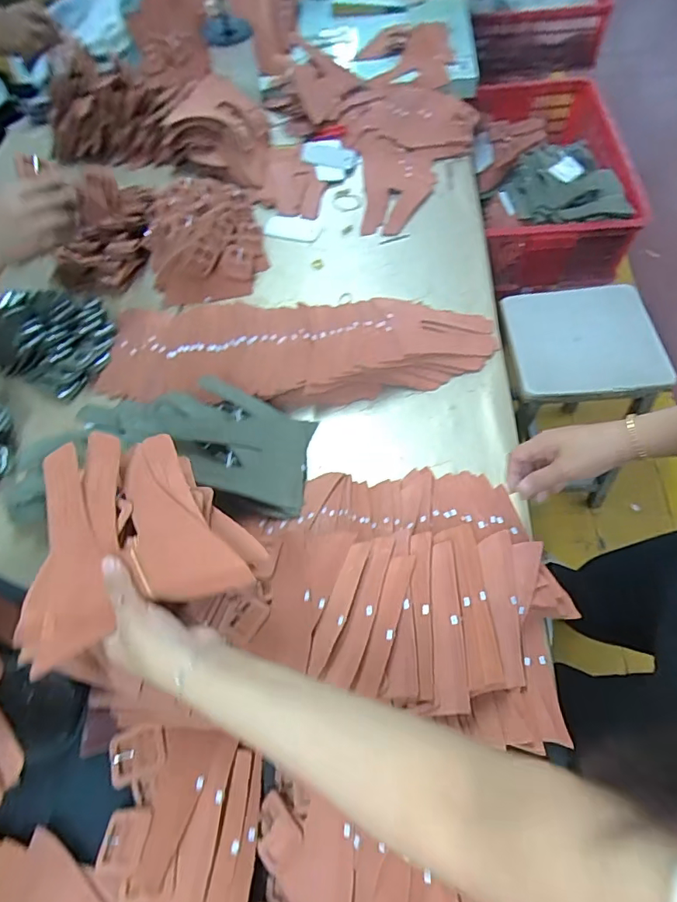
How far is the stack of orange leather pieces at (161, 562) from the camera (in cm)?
42.2
